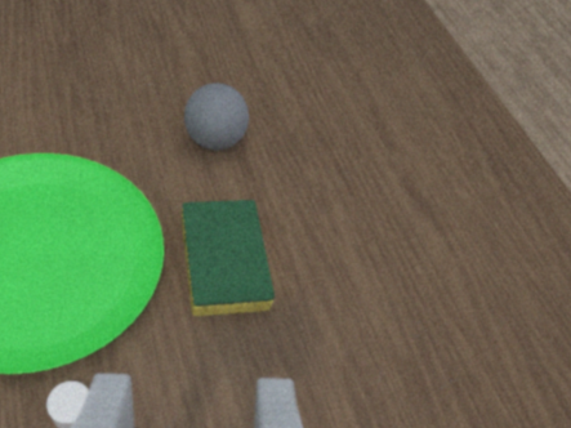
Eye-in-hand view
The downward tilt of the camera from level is 51 deg.
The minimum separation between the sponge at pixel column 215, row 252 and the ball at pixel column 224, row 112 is 2.7 in.
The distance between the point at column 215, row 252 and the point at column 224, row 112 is 5.7 in.
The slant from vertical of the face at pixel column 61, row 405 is 90 deg.
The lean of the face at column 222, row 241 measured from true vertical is 90 deg.
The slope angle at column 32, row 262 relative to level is 0 deg.
